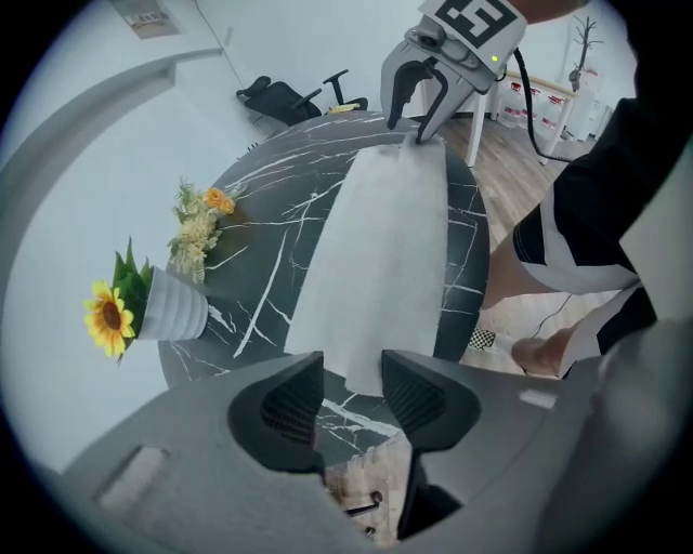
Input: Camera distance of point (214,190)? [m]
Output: 0.255
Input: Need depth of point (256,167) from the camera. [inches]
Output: 13.7
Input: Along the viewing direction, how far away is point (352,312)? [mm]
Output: 131
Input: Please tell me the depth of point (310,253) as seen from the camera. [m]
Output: 0.185
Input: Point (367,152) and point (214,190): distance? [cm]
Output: 30.3
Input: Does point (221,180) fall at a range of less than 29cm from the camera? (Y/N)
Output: N
